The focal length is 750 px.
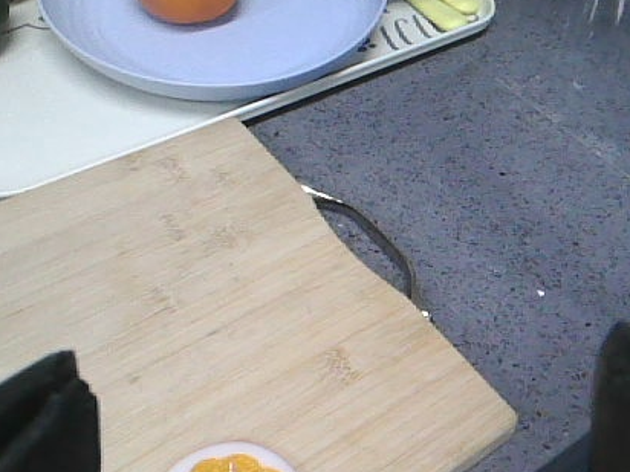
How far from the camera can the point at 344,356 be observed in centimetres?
32.8

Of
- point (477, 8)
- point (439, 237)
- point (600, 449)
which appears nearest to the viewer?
point (600, 449)

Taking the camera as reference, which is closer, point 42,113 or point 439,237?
point 439,237

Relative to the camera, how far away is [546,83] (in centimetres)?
49.5

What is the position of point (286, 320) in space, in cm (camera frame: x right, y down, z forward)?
(-1.3, 3.8, 34.1)

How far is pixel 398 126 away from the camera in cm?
46.1

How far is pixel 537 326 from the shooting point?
0.358 meters

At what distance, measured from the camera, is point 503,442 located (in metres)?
0.311

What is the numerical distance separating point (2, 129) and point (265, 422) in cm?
25.3

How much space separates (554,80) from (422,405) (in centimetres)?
27.9

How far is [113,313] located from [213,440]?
0.080 meters

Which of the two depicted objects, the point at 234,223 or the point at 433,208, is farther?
the point at 433,208

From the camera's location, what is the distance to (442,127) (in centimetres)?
46.1

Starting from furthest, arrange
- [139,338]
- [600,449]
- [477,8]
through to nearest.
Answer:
[477,8], [139,338], [600,449]

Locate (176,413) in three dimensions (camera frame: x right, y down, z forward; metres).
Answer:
(-0.056, 0.072, 0.309)

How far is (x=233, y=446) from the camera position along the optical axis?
297mm

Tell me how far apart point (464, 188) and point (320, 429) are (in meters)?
0.180

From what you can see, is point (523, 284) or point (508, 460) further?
point (523, 284)

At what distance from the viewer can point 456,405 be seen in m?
0.312

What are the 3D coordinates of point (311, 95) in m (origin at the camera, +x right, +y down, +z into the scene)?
(-0.002, -0.089, 0.477)

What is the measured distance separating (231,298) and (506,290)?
13.7cm

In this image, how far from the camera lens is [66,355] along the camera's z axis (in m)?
0.099

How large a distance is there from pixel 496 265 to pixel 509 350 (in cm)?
5.3
